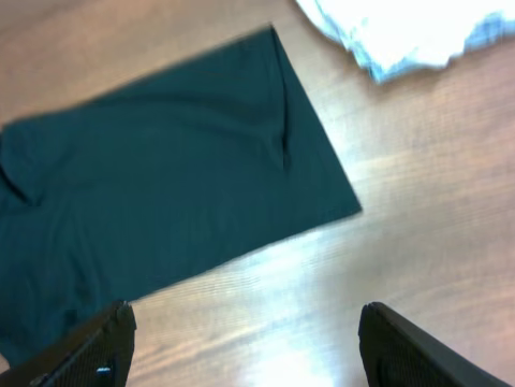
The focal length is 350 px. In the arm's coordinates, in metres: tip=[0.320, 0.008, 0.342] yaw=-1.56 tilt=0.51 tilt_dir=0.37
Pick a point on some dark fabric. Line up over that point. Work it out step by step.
Dark fabric: at (128, 188)
Going straight down, the gripper lands at: (301, 231)
Error right in the picture ~ -0.246 m
Error up in the picture ~ 0.057 m
Picture right, in the arm's axes = (cos(yaw), sin(yaw)) = (cos(-1.56), sin(-1.56)) = (0.011, -1.000)
Picture up, in the arm's axes = (-sin(yaw), cos(yaw)) = (1.000, 0.011)
Move = error right * picture right + error up * picture up = -0.246 * (0.011, -1.000) + 0.057 * (1.000, 0.011) = (0.054, 0.247) m
Target = tip + move = (0.320, 0.008) + (0.054, 0.247) = (0.374, 0.255) m
Length of the move = sqrt(0.054**2 + 0.247**2) = 0.253 m
Lined up before moving (within 0.02 m)? 0.253 >= 0.02, so no
